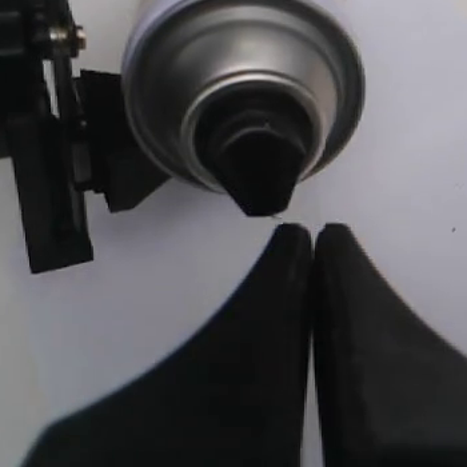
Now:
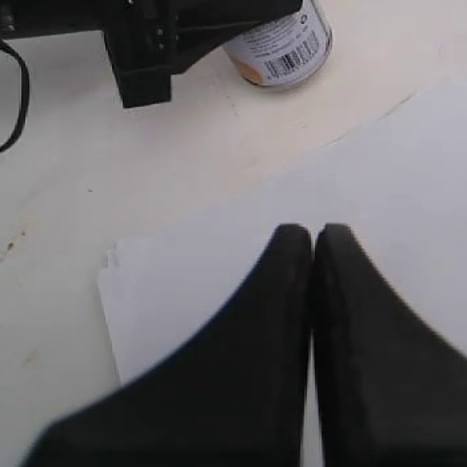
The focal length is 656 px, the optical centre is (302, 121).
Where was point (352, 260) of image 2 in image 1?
on the gripper
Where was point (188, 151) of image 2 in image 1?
hidden
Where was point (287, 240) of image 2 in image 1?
on the gripper
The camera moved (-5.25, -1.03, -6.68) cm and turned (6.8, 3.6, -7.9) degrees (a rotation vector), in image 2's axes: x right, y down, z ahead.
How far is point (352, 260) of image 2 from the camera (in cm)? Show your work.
Match in image 1: it moves with the camera, so can't triangulate
Depth by eye ≈ 10.0 cm
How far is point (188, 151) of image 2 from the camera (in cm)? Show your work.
Match in image 1: hidden, so can't triangulate
Depth by eye ≈ 38.5 cm
